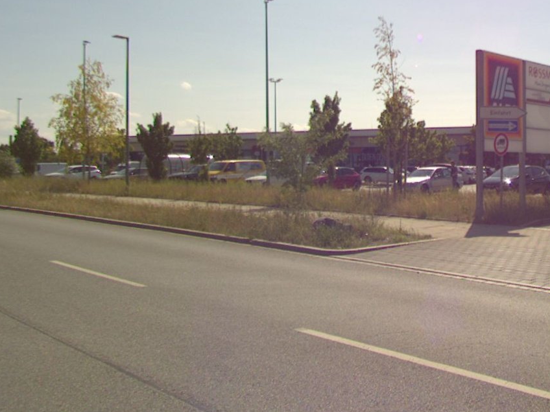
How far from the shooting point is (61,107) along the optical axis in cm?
3852

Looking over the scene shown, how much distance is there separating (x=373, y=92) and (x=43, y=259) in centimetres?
1282

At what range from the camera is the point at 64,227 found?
18.1 metres

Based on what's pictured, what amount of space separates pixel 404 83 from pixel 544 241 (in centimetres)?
985

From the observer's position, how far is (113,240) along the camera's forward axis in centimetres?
1444

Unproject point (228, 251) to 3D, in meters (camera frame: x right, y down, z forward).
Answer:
(-0.79, 0.80, 12.21)

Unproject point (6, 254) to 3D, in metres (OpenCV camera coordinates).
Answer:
(-4.41, 0.75, 11.99)

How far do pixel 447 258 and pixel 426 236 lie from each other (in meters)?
2.58

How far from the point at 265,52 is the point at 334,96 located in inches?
224

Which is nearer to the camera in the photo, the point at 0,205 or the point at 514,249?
the point at 514,249

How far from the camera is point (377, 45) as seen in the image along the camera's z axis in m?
21.3

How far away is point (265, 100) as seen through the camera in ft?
118

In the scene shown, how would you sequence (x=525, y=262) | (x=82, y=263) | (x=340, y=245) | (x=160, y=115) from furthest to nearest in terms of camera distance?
(x=160, y=115)
(x=340, y=245)
(x=82, y=263)
(x=525, y=262)

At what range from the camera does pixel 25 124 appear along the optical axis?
5503cm

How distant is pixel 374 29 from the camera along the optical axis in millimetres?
21588

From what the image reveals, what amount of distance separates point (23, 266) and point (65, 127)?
28.9 meters

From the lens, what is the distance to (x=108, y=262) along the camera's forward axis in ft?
35.5

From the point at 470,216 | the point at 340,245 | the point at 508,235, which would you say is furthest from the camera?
the point at 470,216

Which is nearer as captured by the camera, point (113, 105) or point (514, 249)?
point (514, 249)

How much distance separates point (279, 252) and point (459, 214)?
8041 millimetres

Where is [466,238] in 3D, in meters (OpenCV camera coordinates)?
(4.01, 0.68, 13.24)

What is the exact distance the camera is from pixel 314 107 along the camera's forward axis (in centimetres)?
3187

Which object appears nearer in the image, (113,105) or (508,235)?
(508,235)
